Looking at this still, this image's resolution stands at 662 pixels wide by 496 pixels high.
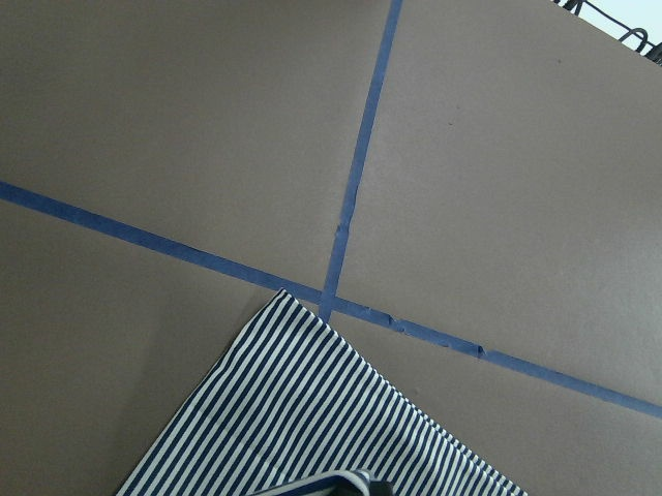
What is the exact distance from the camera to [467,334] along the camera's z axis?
36.6 cm

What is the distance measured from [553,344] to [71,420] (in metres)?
0.35

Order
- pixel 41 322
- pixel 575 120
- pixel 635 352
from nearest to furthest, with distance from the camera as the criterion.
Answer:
1. pixel 41 322
2. pixel 635 352
3. pixel 575 120

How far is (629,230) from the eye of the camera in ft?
1.53

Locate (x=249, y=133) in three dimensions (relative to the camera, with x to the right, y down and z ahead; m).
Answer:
(-0.059, -0.085, 0.348)

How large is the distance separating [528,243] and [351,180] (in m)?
0.17

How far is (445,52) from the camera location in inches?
17.42

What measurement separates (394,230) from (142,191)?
0.18 meters

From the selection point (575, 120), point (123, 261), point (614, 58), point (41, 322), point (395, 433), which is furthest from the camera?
point (614, 58)

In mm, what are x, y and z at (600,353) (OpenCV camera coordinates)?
(229, 88, 409)

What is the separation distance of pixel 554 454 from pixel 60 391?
0.34 metres

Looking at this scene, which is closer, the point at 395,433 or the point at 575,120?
the point at 395,433

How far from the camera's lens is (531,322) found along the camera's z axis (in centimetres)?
39.1

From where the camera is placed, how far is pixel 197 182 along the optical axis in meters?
0.32

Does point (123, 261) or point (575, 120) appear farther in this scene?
point (575, 120)

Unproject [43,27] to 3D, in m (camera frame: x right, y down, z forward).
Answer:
(-0.191, -0.148, 0.317)

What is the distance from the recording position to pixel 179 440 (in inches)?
10.83

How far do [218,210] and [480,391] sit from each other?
0.23 meters

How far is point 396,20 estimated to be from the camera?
43.1 centimetres

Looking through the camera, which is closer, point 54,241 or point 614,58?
point 54,241

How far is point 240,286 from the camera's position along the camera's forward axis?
0.31 metres

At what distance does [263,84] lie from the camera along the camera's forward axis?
1.194ft

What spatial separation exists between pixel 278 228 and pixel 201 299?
0.07 m
